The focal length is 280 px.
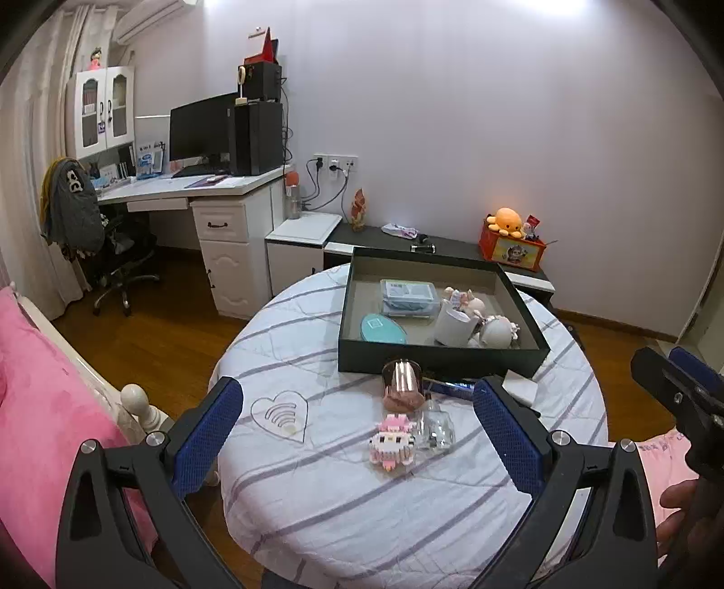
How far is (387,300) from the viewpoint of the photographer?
411 millimetres

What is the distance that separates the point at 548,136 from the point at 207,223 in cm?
179.3

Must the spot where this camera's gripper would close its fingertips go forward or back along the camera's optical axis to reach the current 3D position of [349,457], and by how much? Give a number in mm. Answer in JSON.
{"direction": "forward", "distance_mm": 110}

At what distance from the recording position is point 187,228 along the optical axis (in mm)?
1817

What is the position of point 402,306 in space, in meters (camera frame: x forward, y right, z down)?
(0.414, 0.069, 0.011)

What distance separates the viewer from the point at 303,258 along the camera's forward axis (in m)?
1.320

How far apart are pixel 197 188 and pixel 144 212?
77.4 centimetres

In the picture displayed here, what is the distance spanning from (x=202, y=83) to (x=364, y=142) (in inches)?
45.91

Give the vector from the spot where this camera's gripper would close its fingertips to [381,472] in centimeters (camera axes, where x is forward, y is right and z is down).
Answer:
(9.8, 2.5, 13.2)

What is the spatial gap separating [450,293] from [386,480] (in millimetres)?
301

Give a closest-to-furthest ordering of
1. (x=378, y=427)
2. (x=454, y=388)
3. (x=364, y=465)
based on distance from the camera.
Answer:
(x=364, y=465) → (x=378, y=427) → (x=454, y=388)

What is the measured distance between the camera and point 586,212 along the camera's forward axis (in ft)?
3.915

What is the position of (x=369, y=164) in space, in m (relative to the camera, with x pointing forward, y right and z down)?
(1.363, 0.076, -0.710)

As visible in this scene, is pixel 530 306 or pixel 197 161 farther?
pixel 197 161

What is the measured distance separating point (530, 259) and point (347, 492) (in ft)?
4.710

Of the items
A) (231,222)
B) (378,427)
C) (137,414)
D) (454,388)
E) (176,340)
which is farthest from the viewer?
(176,340)

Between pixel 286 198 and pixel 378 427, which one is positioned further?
pixel 286 198

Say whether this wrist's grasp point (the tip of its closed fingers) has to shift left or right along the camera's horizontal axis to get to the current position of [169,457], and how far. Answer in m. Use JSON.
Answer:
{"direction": "left", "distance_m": 0.052}

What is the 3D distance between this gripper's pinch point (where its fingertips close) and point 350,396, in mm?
188

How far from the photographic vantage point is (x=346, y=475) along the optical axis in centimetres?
22.4

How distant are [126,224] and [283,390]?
5.770 ft

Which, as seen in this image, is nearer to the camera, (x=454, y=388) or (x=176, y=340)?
(x=454, y=388)

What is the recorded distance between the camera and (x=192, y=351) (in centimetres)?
121.2

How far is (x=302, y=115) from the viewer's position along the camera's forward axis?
1.252 m

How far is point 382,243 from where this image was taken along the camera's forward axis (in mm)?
1367

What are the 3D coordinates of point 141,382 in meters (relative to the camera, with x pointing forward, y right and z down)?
(1.006, -1.030, 0.405)

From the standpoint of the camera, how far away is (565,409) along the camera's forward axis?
0.276 meters
